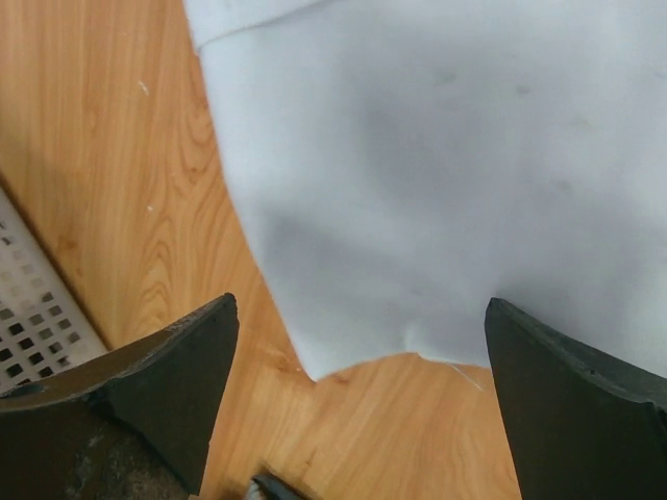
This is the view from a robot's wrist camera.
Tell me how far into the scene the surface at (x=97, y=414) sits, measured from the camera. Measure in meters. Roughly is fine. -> Roughly 0.07 metres.
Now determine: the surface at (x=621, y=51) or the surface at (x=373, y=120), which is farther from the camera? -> The surface at (x=373, y=120).
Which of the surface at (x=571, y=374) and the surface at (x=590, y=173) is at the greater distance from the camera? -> The surface at (x=590, y=173).
